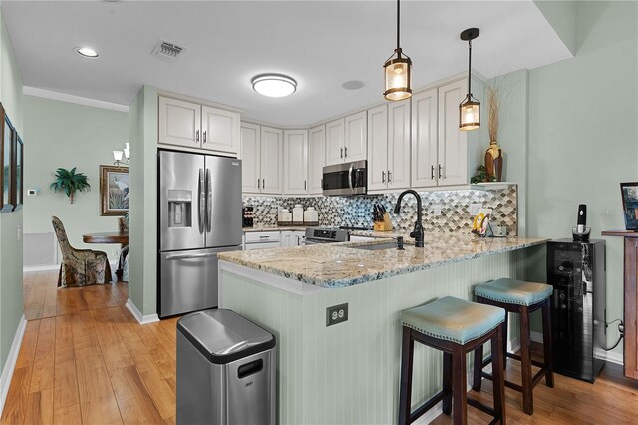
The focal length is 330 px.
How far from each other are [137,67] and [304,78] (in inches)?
61.5

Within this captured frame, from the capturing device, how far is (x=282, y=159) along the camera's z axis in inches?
201

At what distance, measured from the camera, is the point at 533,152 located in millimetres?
3055

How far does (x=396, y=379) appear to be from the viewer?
171 centimetres

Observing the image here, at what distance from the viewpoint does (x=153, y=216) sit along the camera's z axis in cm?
350

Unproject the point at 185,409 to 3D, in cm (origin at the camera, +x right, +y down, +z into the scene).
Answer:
(-62, 91, 150)

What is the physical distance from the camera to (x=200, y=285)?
3.77 m

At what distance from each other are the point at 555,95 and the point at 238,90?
3.09 meters

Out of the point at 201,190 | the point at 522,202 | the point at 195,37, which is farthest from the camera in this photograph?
the point at 201,190

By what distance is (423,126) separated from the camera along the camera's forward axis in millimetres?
3469

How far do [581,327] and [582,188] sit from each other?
1164 millimetres

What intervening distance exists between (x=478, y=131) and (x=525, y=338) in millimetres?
2024

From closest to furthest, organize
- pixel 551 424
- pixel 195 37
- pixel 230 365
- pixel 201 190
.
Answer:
pixel 230 365 < pixel 551 424 < pixel 195 37 < pixel 201 190

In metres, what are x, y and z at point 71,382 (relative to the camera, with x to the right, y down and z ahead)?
(-1.75, 1.20, 2.30)

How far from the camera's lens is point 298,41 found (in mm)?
2535

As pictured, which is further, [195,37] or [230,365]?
[195,37]

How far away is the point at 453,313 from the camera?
160cm

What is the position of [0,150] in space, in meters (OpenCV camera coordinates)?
(-1.96, -0.38, 2.01)

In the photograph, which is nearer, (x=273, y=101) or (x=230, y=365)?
(x=230, y=365)

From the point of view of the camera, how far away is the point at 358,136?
14.0 feet

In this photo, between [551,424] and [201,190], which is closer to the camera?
[551,424]

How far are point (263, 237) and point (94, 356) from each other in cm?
224

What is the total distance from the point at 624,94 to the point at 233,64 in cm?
322
